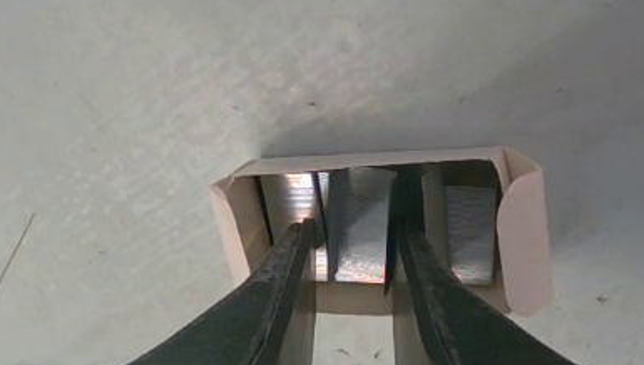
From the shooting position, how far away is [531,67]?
0.13 m

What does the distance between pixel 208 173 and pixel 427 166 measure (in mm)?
53

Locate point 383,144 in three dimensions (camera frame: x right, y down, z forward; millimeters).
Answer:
(13, -8, 149)

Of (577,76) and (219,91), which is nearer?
(577,76)

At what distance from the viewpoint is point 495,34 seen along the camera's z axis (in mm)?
132

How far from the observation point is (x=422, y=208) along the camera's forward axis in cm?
14.3

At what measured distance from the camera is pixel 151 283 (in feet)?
0.61

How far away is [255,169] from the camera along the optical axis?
0.15 metres

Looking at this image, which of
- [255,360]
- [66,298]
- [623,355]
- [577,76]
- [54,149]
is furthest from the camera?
[66,298]

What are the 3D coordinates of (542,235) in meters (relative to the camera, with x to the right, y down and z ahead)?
(0.042, 0.010, 0.136)

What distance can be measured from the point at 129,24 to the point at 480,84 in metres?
0.08

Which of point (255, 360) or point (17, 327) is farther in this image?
point (17, 327)

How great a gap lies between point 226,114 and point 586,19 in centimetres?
7.7

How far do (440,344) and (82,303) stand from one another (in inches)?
5.41

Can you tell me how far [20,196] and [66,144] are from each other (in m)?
0.02

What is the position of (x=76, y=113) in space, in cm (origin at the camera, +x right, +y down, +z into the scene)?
(-5.7, -1.6, 17.2)

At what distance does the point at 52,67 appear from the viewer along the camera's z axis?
169mm

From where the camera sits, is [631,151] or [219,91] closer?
[631,151]

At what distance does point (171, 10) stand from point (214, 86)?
1.8 centimetres

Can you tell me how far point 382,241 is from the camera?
0.496ft

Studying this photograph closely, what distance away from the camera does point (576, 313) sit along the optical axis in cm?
15.0

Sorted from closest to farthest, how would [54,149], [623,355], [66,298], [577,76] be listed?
[577,76] < [623,355] < [54,149] < [66,298]

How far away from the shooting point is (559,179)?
0.457 feet
